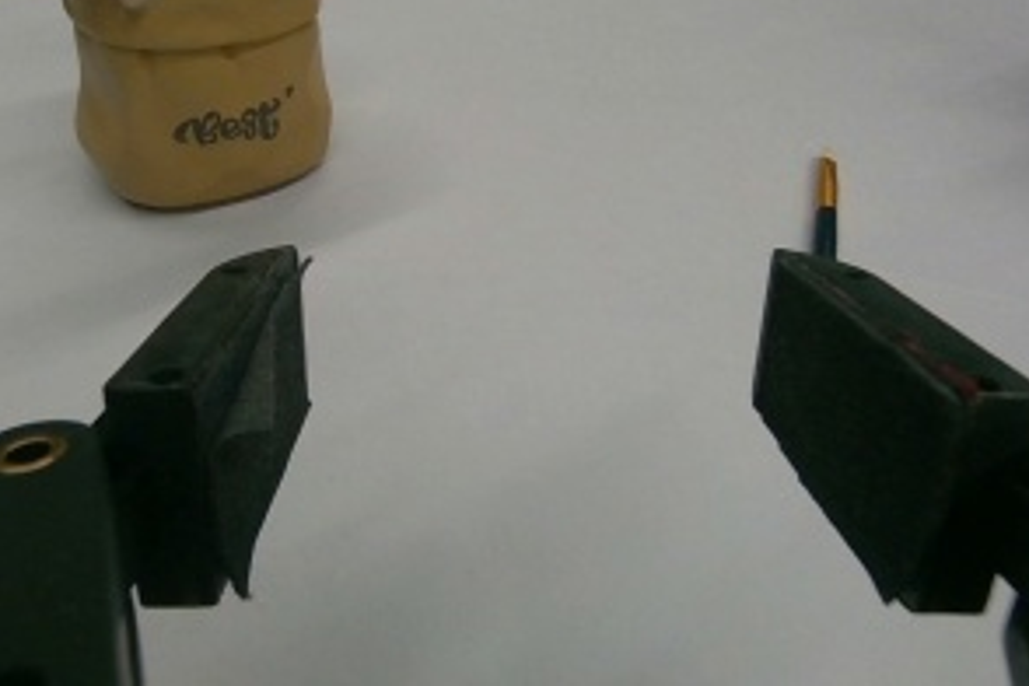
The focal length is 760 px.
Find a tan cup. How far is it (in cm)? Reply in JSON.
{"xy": [204, 92], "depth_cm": 22.8}
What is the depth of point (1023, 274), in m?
0.269
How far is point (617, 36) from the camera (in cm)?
37.3
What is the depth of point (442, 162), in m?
0.286
